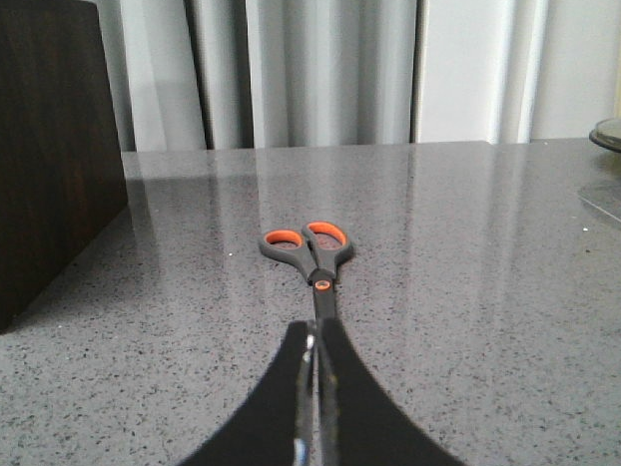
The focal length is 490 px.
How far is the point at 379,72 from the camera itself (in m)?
0.758

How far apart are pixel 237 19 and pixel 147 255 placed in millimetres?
444

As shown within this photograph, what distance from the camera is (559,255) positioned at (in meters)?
0.409

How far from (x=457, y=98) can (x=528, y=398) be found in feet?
1.990

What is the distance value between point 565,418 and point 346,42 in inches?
24.38

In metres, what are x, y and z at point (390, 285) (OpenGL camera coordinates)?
(0.061, -0.040, -0.371)

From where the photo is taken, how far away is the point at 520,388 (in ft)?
0.869

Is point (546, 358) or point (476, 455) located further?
point (546, 358)

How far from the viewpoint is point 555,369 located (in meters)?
0.279

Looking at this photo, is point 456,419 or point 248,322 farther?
point 248,322

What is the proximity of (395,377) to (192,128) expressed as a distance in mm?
604

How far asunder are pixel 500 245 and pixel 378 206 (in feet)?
0.476

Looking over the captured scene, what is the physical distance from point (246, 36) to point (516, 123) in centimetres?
44.8

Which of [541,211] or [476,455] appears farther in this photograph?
[541,211]

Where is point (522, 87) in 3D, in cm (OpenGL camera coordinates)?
(33.2, 22.8, -76.2)

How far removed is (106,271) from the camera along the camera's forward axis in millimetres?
400

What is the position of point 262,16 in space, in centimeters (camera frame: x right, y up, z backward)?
(-6.9, 30.9, -69.6)

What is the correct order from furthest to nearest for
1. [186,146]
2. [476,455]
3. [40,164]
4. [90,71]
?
[186,146], [90,71], [40,164], [476,455]

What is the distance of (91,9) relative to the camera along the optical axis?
45.9cm

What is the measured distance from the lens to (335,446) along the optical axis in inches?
2.67

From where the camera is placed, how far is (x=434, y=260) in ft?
1.338

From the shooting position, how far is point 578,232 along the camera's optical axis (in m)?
0.454

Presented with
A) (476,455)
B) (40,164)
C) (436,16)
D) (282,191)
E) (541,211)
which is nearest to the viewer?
(476,455)
